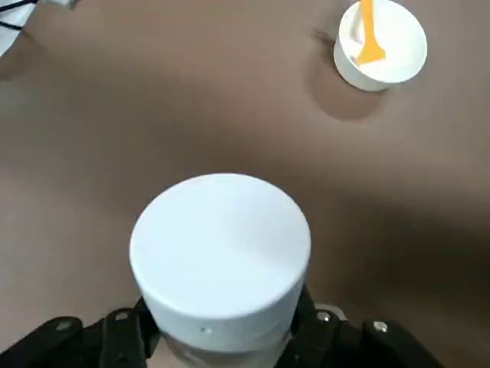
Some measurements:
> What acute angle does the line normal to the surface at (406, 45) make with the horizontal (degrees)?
40
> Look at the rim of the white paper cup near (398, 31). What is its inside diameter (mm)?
107
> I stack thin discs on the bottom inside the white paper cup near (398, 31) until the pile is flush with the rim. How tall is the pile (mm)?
31
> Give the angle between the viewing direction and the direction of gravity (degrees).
14
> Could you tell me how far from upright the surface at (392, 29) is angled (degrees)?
48
